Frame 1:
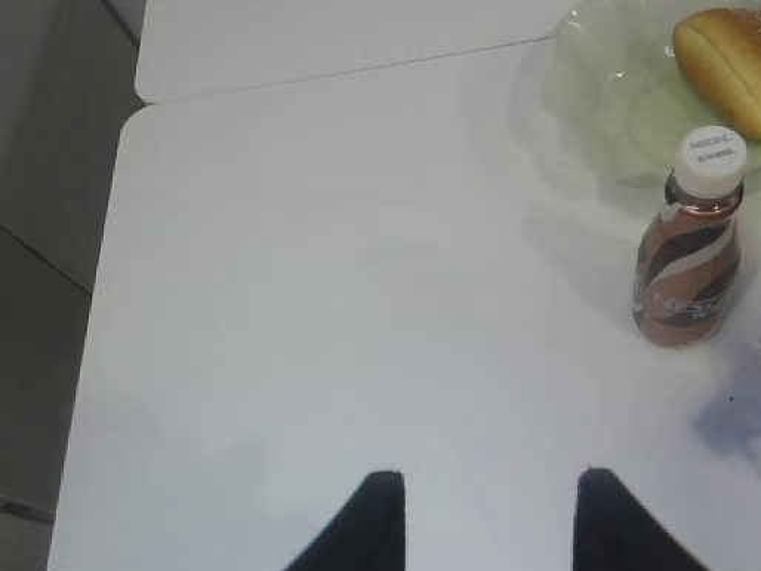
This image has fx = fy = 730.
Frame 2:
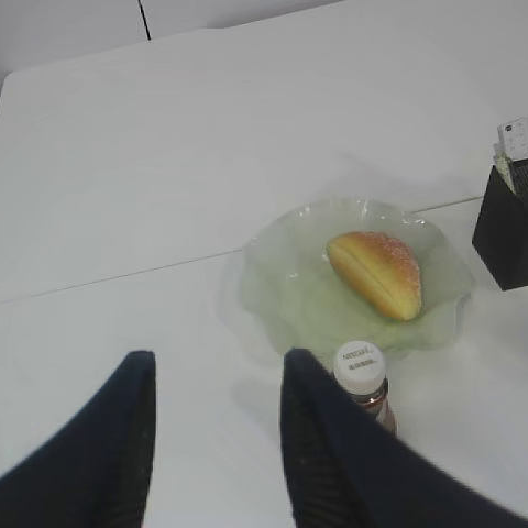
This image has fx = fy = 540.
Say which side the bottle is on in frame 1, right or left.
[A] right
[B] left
A
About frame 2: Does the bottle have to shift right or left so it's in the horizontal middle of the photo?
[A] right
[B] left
B
